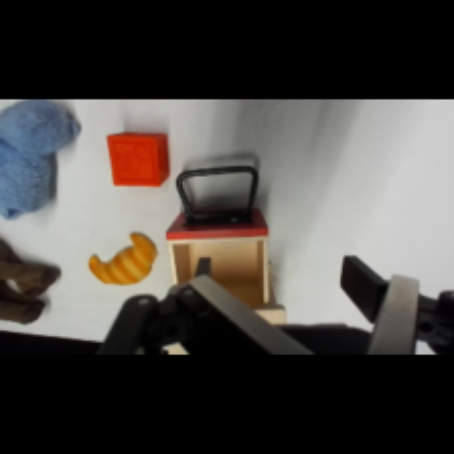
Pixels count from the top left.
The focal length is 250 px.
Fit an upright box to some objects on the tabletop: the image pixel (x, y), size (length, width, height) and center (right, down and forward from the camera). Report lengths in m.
red block: [134, 159]; [0.060, 0.057, 0.052]; [-0.103, -0.086, 0.305] m
orange toy croissant: [132, 264]; [0.112, 0.063, 0.027]; [-0.158, 0.057, 0.381] m

